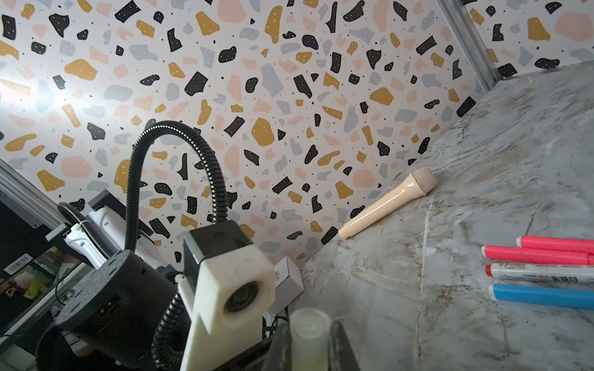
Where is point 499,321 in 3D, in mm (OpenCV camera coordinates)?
(215, 135, 259)

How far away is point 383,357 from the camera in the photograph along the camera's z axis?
0.325 meters

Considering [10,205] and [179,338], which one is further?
[10,205]

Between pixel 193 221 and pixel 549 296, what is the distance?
0.684 meters

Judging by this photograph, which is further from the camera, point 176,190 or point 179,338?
point 176,190

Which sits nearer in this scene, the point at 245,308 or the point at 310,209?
the point at 245,308

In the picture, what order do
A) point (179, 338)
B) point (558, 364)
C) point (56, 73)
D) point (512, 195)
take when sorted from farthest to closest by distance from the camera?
point (56, 73), point (512, 195), point (558, 364), point (179, 338)

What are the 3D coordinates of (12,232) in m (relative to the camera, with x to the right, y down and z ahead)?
(-0.721, 0.113, 0.691)

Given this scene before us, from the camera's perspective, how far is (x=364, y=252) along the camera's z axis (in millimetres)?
511

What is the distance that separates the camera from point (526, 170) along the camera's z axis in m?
0.369

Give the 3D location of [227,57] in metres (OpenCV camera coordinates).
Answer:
(-0.162, -0.282, 0.623)

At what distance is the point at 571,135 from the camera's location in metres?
0.355

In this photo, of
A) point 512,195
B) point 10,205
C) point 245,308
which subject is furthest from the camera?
point 10,205

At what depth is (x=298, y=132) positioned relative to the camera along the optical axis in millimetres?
666

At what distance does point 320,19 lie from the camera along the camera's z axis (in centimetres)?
62.0

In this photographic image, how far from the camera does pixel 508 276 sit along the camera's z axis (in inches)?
10.80

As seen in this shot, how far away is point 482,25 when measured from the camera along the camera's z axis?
0.594 m

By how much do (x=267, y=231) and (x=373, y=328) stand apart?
396 millimetres

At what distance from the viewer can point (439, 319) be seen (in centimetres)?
30.7

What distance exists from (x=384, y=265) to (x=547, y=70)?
1.720 ft

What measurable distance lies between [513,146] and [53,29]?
941mm

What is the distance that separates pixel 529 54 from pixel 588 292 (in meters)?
0.553

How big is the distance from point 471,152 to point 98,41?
824mm
